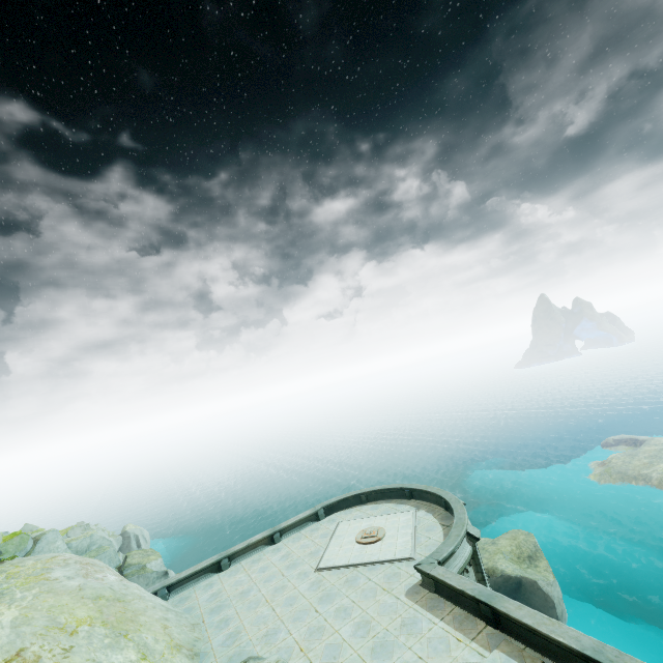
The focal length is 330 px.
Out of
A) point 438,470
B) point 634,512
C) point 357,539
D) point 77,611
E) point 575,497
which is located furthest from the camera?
point 438,470

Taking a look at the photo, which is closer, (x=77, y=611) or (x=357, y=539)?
(x=77, y=611)

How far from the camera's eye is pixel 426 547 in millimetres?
18391

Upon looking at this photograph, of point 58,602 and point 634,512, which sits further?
point 634,512

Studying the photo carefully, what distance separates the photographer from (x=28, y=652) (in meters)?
11.9

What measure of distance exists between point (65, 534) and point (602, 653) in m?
74.6

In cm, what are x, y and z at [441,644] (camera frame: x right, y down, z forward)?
(403, 1145, 1212)

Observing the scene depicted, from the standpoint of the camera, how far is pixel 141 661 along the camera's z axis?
13.5 m

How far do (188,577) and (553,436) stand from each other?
85.3 meters

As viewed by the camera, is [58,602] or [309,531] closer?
[58,602]

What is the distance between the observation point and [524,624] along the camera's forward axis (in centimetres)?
1112

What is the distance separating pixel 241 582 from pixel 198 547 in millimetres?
57233

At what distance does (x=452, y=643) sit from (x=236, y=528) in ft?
231

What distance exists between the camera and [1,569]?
1653 centimetres

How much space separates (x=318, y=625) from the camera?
1470 cm

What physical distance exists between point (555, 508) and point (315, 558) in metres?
36.7

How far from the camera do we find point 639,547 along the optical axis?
3119 cm

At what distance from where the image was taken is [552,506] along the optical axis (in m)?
42.0

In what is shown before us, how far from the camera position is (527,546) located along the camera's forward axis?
2709 centimetres

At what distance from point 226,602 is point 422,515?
12.7m

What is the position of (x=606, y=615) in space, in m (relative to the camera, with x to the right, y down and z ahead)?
(20.29, 20.98, 24.45)

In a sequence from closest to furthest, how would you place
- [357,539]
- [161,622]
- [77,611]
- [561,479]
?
[77,611] < [161,622] < [357,539] < [561,479]

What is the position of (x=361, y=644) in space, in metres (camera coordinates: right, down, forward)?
(1.16, 12.34, 13.05)
